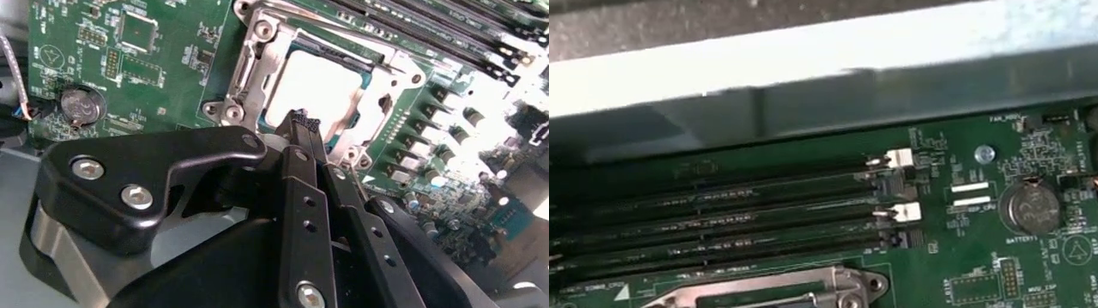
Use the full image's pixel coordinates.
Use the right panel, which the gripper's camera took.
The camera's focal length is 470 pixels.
[request] Planning a pinch grasp on the coin battery seen at (1030,206): how wide is it? Roughly is fine.
[reply] about 23 mm
[request] Range to the coin battery seen at (1030,206)? Roughly is fine.
[reply] about 187 mm
